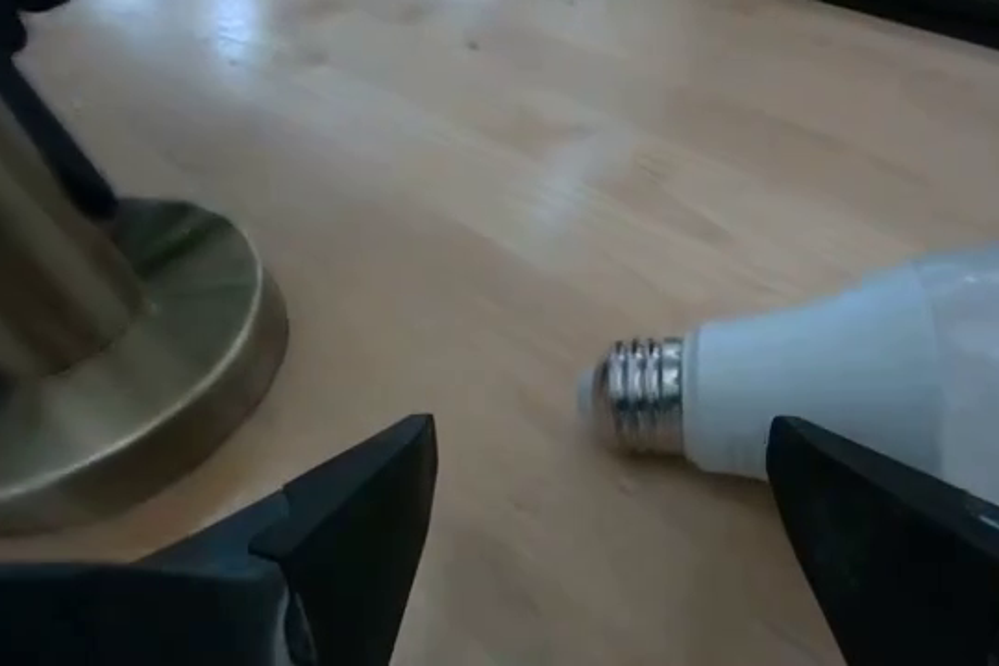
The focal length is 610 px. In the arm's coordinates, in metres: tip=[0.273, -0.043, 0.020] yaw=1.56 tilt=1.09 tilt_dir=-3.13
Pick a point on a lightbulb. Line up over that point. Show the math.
Lightbulb: at (914, 378)
Where the gripper would land: (601, 513)
Offset right in the picture ~ 0.054 m
Offset up in the picture ~ 0.006 m
Picture right, in the arm's axes = (cos(yaw), sin(yaw)) = (cos(1.56), sin(1.56)) = (0.011, 1.000)
Picture up, in the arm's axes = (-sin(yaw), cos(yaw)) = (-1.000, 0.011)
Move = offset right * picture right + offset up * picture up = 0.054 * (0.011, 1.000) + 0.006 * (-1.000, 0.011) = (-0.005, 0.054) m
New position = tip + move = (0.273, -0.043) + (-0.005, 0.054) = (0.268, 0.011) m
Length of the move = sqrt((-0.005)**2 + 0.054**2) = 0.054 m
Already lined up (within 0.02 m)? 0.054 >= 0.02, so no
